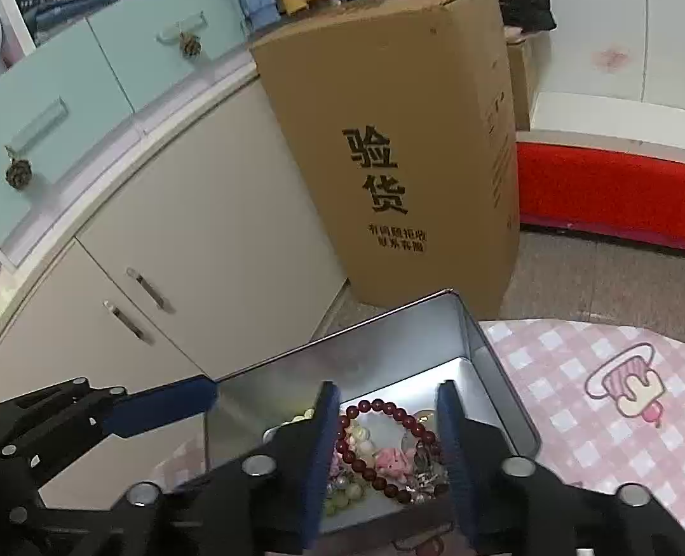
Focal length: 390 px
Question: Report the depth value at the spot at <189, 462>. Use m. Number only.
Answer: 0.244

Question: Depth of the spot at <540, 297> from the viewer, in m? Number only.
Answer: 1.033

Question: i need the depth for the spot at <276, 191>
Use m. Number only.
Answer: 0.902

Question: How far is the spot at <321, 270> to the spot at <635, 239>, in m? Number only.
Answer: 0.954

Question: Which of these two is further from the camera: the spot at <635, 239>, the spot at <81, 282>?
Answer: spot at <635, 239>

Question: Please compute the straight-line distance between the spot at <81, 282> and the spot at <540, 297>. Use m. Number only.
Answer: 1.117

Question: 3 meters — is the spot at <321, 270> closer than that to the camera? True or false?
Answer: True

